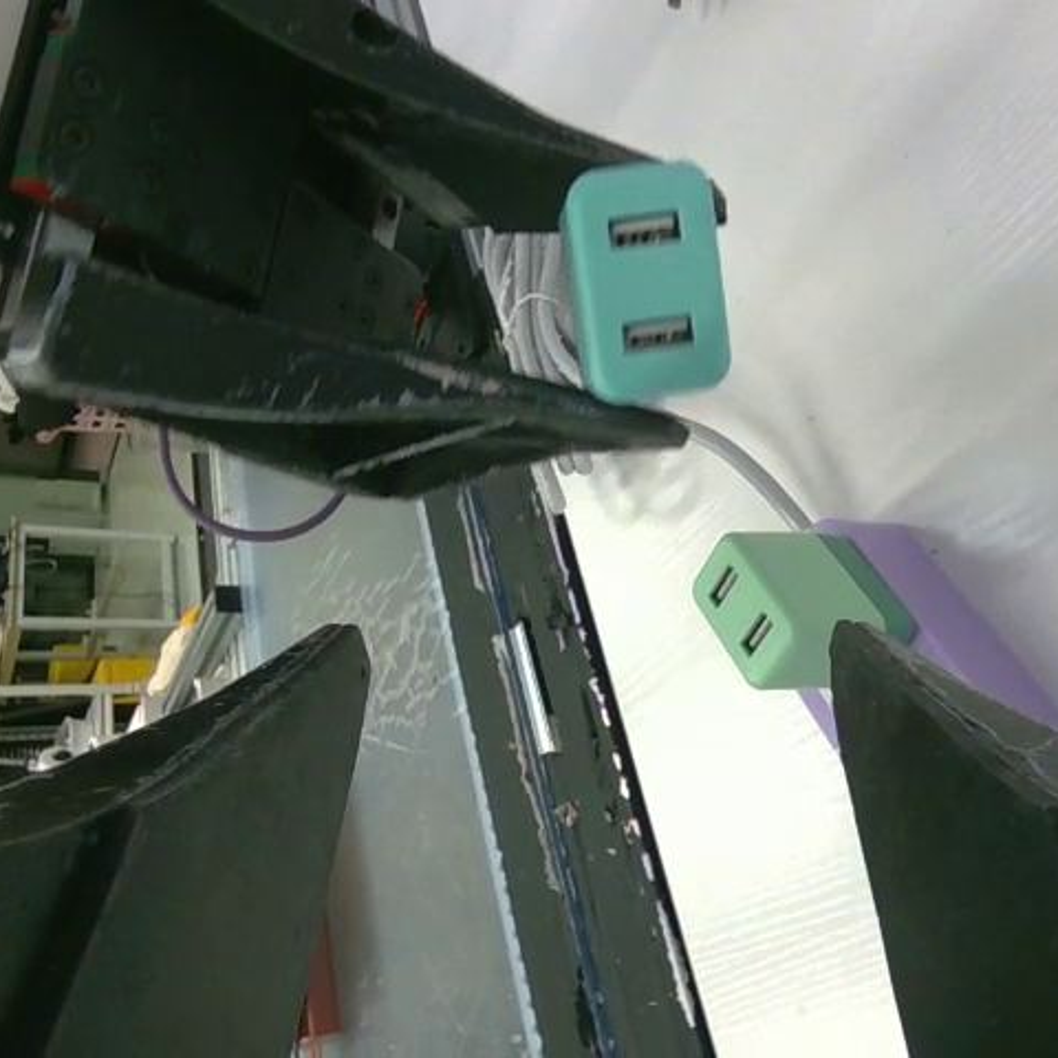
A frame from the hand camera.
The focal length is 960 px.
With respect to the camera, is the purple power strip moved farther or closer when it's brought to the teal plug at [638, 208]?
Closer.
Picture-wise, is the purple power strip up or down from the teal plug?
Down.
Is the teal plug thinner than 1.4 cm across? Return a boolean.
False
